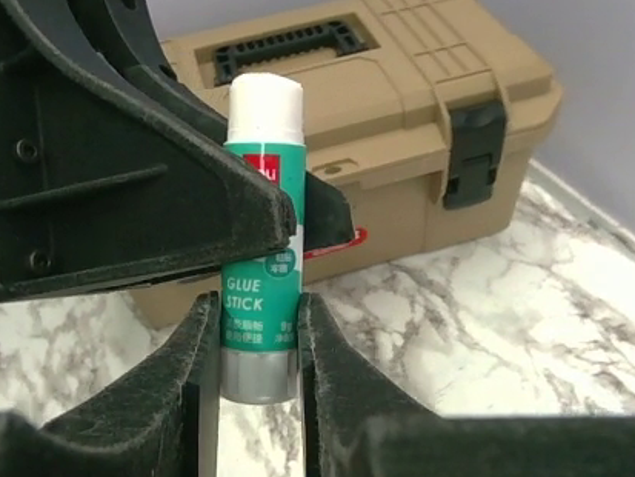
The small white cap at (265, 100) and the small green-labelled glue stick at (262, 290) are 4.2 centimetres apart.
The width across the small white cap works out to 1.7 centimetres.
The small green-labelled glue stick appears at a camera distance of 13.6 centimetres.
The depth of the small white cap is 13.5 centimetres.
